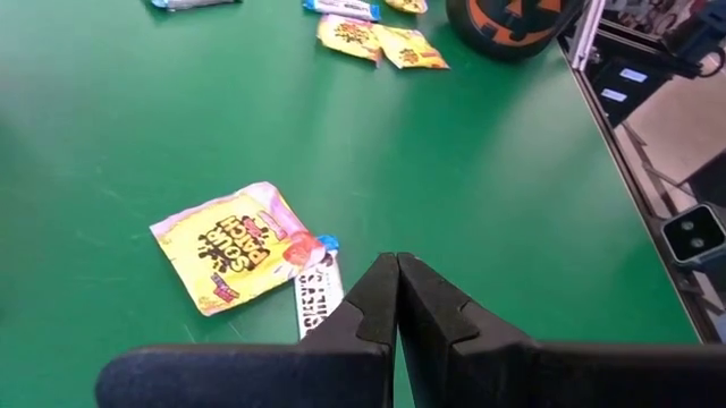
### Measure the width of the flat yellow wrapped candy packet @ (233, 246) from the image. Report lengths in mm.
77 mm.

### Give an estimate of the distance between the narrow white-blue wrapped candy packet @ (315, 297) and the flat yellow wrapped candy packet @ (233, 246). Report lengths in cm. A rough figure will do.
6 cm.

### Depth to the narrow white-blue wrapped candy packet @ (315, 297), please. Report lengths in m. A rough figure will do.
0.22 m.

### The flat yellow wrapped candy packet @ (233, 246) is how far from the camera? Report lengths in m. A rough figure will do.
0.22 m.

